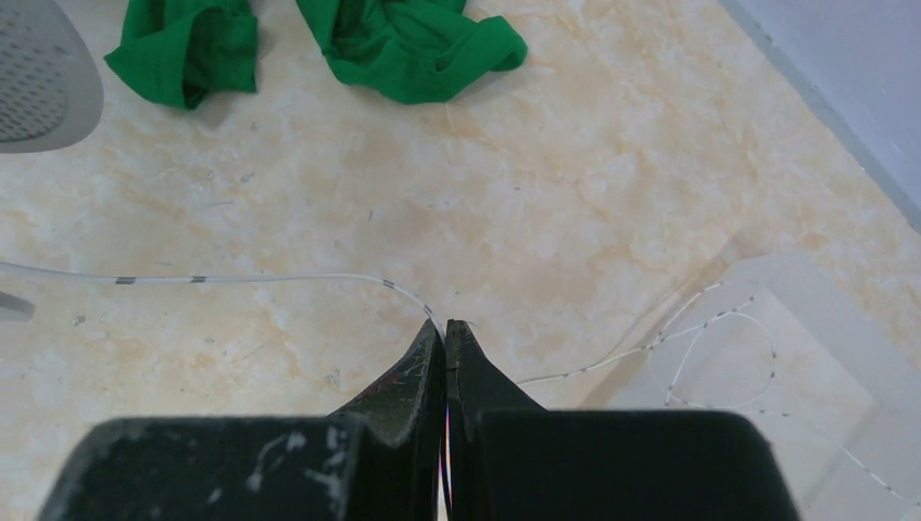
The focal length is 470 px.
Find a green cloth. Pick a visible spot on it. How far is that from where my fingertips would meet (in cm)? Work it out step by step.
Where the fingertips would meet: at (448, 328), depth ≈ 14.9 cm
Green cloth: at (404, 48), depth ≈ 30.7 cm
Ahead = object depth − fingertip depth = 30.7 − 14.9 = 15.8 cm
Right of the fingertips ≈ -3.3 cm
Down from the fingertips ≈ -16.2 cm
Total distance = √(ahead² + right² + down²) = √(15.8² + (-3.3)² + (-16.2)²) = 22.9 cm
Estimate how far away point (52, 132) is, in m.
0.142
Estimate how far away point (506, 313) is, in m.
0.345
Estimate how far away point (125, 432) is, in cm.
3.3
